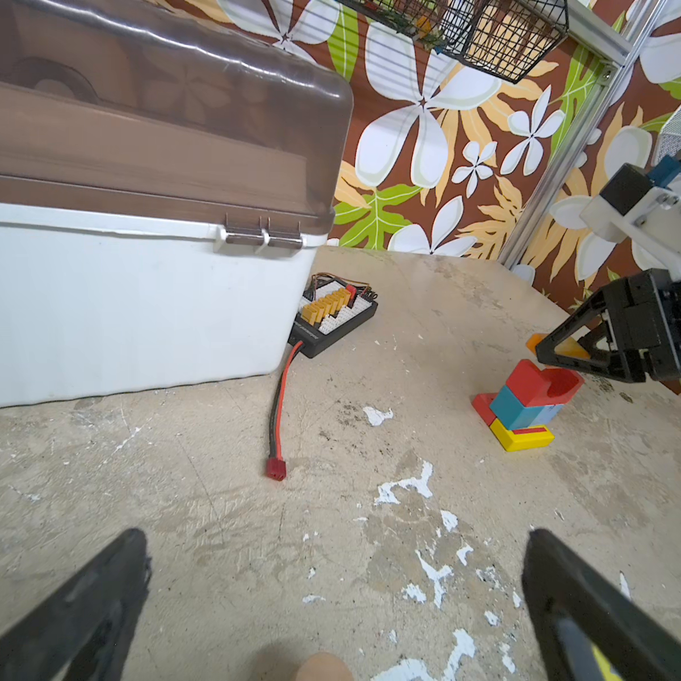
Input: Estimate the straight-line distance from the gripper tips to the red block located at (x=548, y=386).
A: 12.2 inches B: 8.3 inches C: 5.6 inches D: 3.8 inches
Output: A: 12.2 inches
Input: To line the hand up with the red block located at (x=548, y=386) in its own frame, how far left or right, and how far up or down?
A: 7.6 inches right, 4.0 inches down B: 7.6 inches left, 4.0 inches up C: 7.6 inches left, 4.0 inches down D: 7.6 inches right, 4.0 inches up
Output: A: 7.6 inches right, 4.0 inches down
